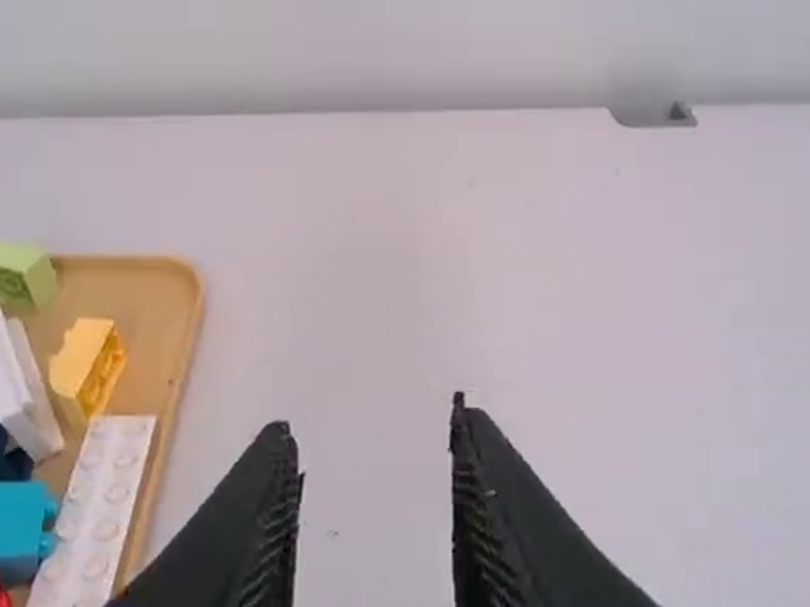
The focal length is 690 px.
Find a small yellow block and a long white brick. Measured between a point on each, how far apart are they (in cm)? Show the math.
Small yellow block: pixel (88, 369), depth ≈ 32.3 cm
Long white brick: pixel (100, 511), depth ≈ 29.0 cm
Gap in the image plane ≈ 5.6 cm
Depth gap = 32.3 - 29.0 = 3.3 cm
Straight-line distance = √(gap in the image plane² + depth gap²) = √(5.6² + 3.3²) = 6.5 cm
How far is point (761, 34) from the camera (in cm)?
56.1
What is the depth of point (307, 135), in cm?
54.0
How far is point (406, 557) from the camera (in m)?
0.289
